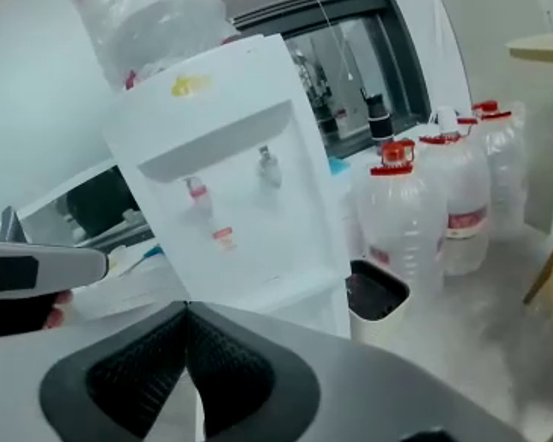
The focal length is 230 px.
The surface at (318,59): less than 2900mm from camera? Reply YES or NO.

YES

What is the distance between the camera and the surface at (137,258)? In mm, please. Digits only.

767

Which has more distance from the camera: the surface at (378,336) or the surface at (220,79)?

surface at (378,336)

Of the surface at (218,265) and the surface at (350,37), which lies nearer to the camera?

surface at (218,265)

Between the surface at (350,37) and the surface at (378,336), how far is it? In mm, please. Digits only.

1510

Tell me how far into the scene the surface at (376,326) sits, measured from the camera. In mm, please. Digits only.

605

